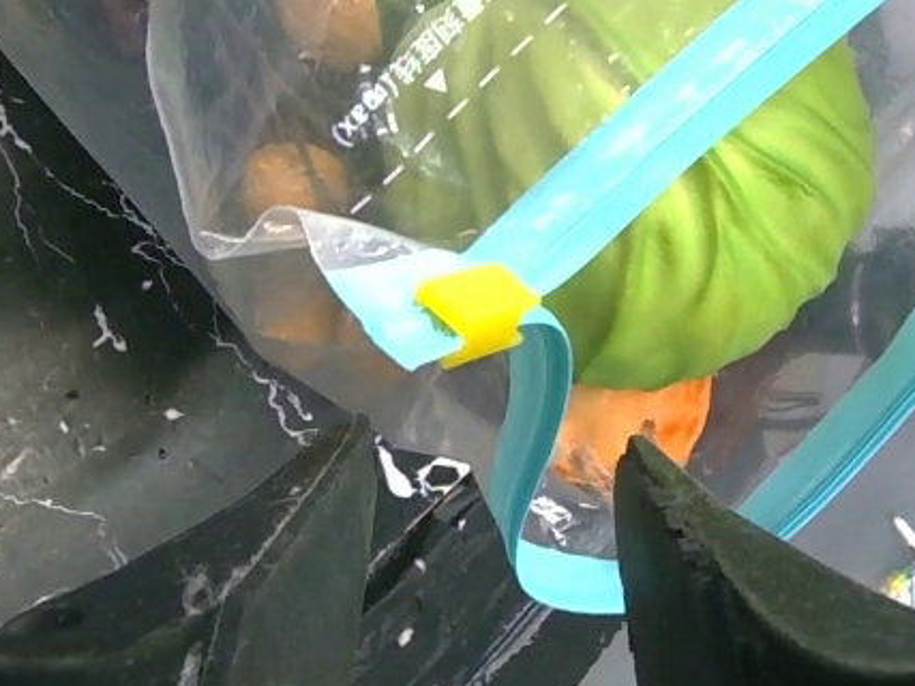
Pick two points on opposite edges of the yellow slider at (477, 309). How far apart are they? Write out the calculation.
Actual size: about 1.2 cm
Edges: (440, 324), (530, 290)
Apparent size = sqrt((530 - 440)^2 + (324 - 290)^2) = 96 px
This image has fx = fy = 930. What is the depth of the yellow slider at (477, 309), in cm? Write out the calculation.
Depth = focal length * actual size / apparent size = 930 * 1.2 / 96 = 11.6 cm
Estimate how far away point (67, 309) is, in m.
0.277
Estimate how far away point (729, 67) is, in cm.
10.8
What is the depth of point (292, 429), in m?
0.333
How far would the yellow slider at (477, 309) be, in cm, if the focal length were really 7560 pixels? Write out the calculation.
Depth = focal length * actual size / apparent size = 7560 * 1.2 / 96 = 94.5 cm
